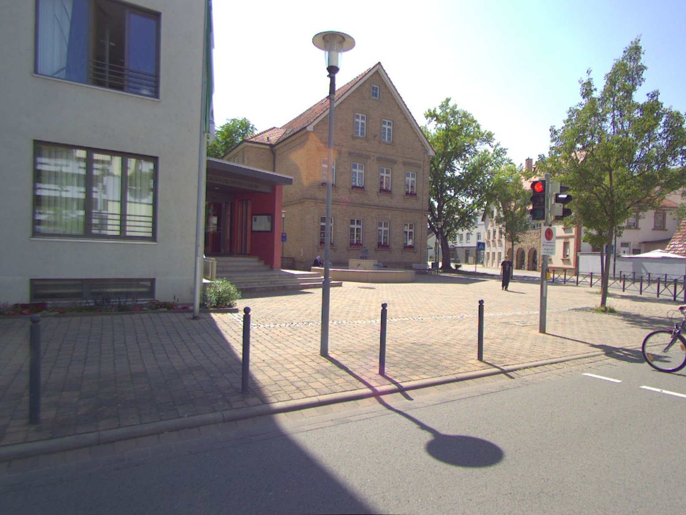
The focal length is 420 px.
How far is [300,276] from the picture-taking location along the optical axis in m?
16.3

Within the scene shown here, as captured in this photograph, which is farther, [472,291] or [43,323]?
[472,291]

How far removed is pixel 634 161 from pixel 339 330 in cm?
983

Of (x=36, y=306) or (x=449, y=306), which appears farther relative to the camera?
(x=449, y=306)

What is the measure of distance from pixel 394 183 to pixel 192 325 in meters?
27.8

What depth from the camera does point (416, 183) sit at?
3484 cm

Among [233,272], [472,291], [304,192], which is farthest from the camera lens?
[304,192]

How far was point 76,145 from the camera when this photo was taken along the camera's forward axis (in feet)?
31.3

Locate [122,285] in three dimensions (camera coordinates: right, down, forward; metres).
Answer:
(-5.33, 0.64, 10.45)

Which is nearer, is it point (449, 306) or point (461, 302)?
point (449, 306)

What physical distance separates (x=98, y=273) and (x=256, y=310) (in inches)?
142

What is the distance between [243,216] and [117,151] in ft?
30.7

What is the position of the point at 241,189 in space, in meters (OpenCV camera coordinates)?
(-4.50, -2.91, 18.93)

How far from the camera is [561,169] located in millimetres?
12745

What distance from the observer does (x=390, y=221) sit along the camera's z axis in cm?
3382

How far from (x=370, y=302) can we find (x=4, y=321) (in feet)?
26.1

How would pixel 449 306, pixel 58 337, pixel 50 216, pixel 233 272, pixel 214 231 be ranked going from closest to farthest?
pixel 58 337, pixel 50 216, pixel 449 306, pixel 233 272, pixel 214 231

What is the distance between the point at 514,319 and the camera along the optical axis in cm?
1002

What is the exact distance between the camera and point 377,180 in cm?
3297

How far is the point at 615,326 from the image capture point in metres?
9.54

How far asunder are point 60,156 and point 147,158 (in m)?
1.73

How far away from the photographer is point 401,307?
1124 centimetres

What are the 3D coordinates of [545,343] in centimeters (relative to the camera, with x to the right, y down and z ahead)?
(361, 147, 736)
